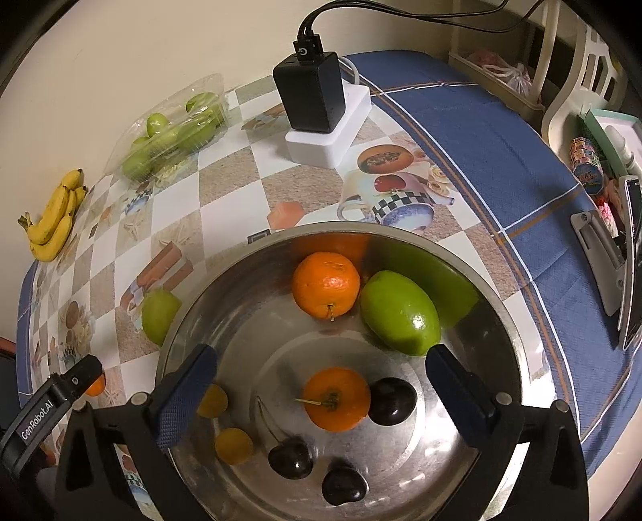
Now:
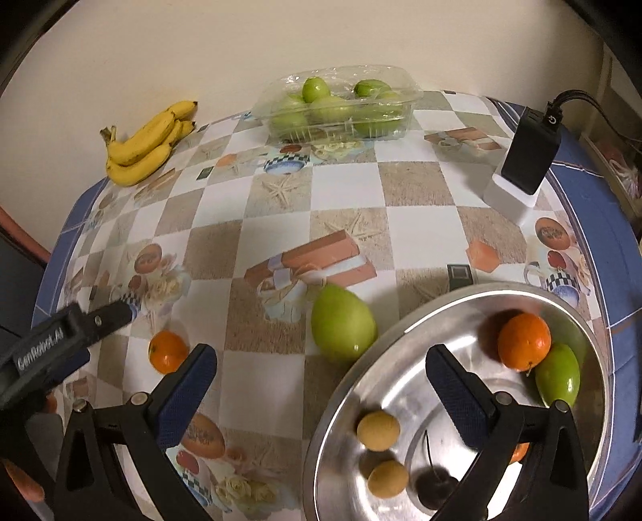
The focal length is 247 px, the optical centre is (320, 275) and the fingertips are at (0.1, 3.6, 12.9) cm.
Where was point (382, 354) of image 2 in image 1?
[177, 333]
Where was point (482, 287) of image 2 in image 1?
[248, 248]
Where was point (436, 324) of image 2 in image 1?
[220, 293]
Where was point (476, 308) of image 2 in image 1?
[255, 267]
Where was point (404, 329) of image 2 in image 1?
[189, 306]
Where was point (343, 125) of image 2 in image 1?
[171, 149]
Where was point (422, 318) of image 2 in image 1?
[200, 292]
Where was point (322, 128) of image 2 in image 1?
[159, 159]
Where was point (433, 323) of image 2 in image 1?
[216, 293]
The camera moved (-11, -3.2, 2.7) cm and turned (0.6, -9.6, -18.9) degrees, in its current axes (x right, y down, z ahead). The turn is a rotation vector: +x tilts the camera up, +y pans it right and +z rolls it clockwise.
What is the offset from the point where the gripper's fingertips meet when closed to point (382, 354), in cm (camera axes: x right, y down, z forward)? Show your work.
Match in image 1: (177, 333)
Lens distortion: too large to triangulate
Depth by eye ≈ 12.5 cm
Right of the camera ≈ 3.3 cm
Down from the camera ≈ 4.2 cm
From the fingertips = (right, down, depth) − fingertips = (3.3, 4.2, 12.5) − (0.1, 3.6, 12.9) = (3.2, 0.6, -0.4) cm
Would closing now pinch that exact spot? maybe
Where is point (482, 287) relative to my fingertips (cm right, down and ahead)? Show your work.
Match in image 1: (248, 248)
Lens distortion: too large to triangulate
Depth by eye ≈ 12.7 cm
Right of the camera ≈ 9.9 cm
Down from the camera ≈ 0.7 cm
From the fingertips = (right, down, depth) − fingertips = (9.9, 0.7, 12.7) − (0.1, 3.6, 12.9) = (9.8, -2.9, -0.2) cm
Would closing now pinch that exact spot? no
